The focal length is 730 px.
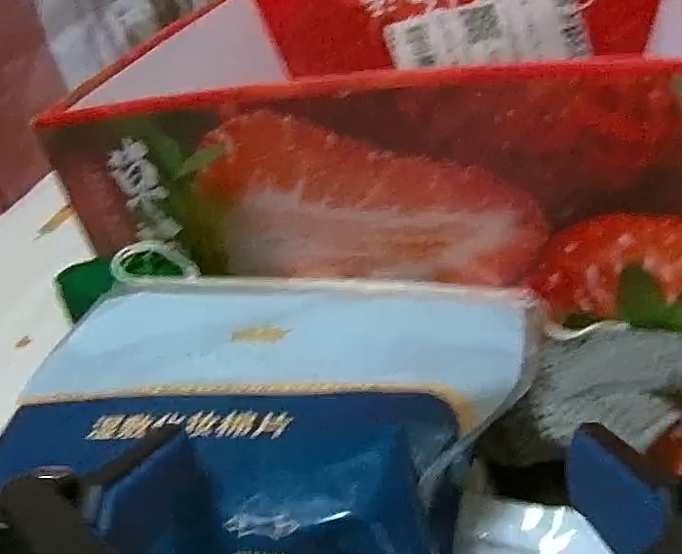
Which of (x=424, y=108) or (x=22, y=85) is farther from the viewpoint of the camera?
(x=22, y=85)

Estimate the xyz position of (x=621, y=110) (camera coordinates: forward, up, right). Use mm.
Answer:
(215, 53, 89)

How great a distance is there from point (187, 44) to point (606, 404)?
1.104ft

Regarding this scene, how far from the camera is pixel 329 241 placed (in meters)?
0.300

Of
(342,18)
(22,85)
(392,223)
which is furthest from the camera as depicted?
(22,85)

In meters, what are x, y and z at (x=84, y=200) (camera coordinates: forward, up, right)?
(0.350, 0.038, -0.129)

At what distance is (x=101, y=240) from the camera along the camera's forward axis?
0.364 m

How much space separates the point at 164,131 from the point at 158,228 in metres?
0.057

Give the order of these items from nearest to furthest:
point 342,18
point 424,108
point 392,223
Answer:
point 424,108, point 392,223, point 342,18

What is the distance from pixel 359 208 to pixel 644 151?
0.366 feet

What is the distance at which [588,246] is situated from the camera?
0.827 feet

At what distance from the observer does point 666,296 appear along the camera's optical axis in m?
0.252

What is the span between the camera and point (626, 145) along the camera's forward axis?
222 millimetres

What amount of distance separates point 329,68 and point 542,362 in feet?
1.036

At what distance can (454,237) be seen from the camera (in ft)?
0.896

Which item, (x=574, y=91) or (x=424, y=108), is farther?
(x=424, y=108)

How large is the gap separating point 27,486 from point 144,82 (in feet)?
1.108

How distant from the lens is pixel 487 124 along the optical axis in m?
0.238

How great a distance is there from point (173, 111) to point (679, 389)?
8.73 inches

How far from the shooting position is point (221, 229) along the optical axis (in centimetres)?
32.0

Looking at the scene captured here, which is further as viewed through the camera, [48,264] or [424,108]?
[48,264]

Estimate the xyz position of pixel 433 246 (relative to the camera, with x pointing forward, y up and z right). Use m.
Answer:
(0.280, 0.012, 0.036)

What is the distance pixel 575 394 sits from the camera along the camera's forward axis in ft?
0.725
